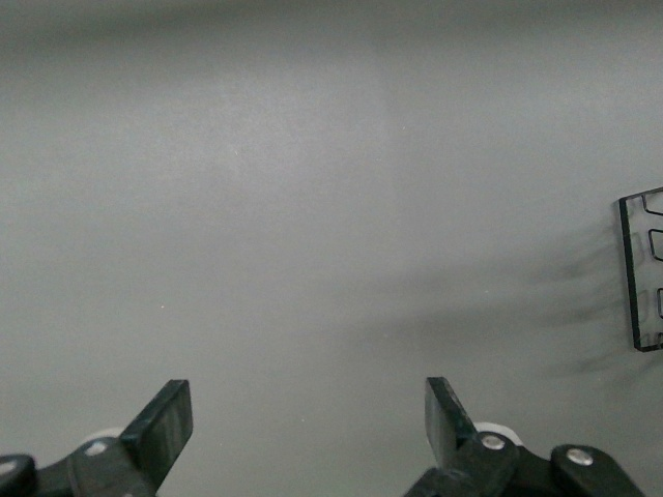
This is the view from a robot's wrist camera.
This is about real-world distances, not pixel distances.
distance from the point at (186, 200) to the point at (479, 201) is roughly 41 centimetres
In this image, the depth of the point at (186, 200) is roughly 56 centimetres.
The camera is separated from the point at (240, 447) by 62 centimetres.
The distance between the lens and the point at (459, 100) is 53 centimetres.
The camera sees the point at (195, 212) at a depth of 57 centimetres.
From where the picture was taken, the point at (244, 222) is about 57 centimetres away.
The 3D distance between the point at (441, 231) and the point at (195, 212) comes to 35 centimetres.
